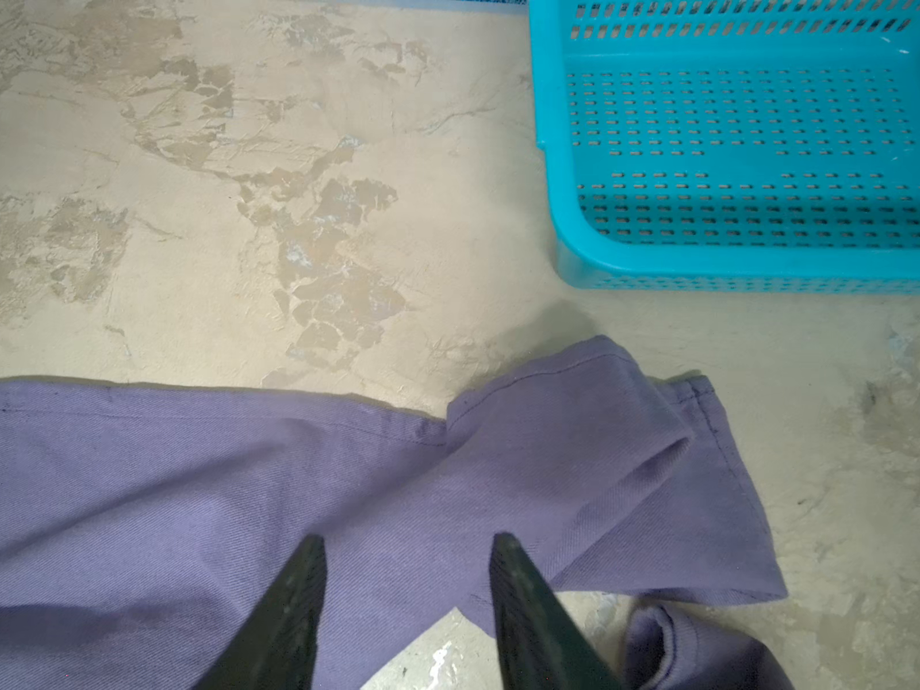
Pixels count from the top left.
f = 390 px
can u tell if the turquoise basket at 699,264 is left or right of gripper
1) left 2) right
2
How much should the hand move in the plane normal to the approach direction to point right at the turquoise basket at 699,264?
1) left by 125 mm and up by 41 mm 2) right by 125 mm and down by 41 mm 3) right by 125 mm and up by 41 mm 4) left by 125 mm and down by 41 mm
3
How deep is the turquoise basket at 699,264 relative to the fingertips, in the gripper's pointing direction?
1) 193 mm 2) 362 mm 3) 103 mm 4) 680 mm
3
